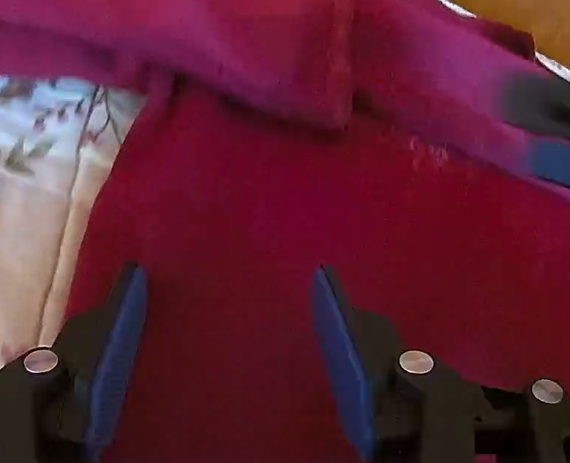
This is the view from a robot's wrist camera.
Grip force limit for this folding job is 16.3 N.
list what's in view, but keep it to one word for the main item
Garment
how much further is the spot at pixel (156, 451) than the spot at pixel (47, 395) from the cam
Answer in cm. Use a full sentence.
The front-to-back separation from the spot at pixel (47, 395) back to the spot at pixel (156, 451) is 3.5 cm.
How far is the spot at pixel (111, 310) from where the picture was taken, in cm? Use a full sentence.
Along the camera's viewing axis, the spot at pixel (111, 310) is 9.4 cm out.
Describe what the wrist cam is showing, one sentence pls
A dark red fabric garment lies partly folded over a pale floral quilted cover, with black and blue gripper fingers in the foreground.
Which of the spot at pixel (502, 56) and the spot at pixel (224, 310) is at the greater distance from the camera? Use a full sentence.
Depth comparison of the spot at pixel (502, 56) and the spot at pixel (224, 310): the farther is the spot at pixel (502, 56).
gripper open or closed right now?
Open, fingers apart
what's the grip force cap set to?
16.3 N
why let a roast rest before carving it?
Resting lets the juices settle so the meat stays moist when cut.
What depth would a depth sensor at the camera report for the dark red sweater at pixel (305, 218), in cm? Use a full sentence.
The camera is separated from the dark red sweater at pixel (305, 218) by 16.5 cm.
